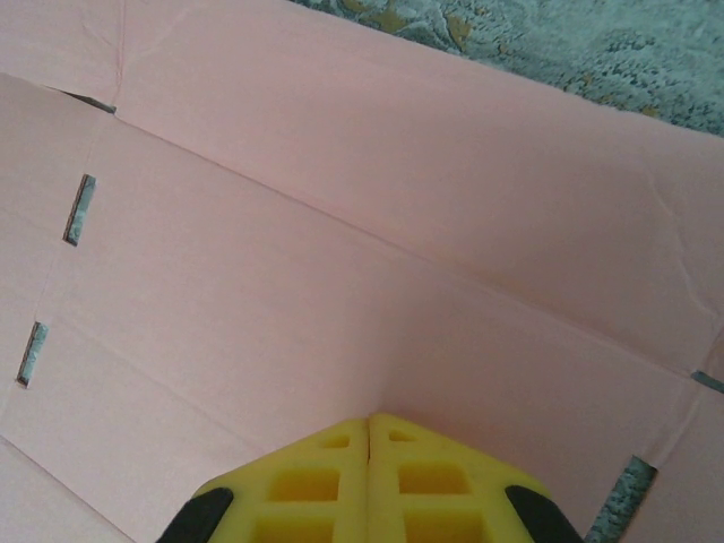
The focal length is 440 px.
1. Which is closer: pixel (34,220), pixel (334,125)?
Pixel (334,125).
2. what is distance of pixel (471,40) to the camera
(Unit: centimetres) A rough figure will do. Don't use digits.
Nine centimetres.
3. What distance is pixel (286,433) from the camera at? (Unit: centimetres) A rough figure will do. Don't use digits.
Ten centimetres.
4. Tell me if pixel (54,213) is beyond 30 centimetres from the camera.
No.
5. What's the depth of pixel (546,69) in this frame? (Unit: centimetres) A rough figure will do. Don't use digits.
Nine centimetres.
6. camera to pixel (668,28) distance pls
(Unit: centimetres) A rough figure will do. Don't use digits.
Eight centimetres.
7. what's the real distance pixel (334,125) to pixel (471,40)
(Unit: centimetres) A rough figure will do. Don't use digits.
Three centimetres.
